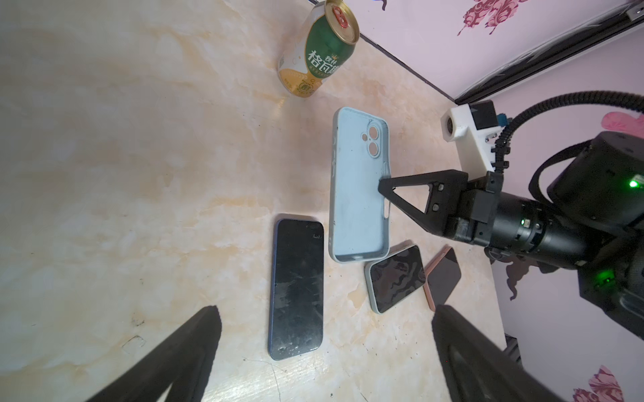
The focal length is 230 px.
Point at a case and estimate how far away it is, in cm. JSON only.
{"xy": [359, 230], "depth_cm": 24.2}
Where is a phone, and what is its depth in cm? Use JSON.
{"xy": [298, 252], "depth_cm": 28.5}
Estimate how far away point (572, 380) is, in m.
0.576
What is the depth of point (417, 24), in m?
0.539
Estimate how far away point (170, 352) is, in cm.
6.1
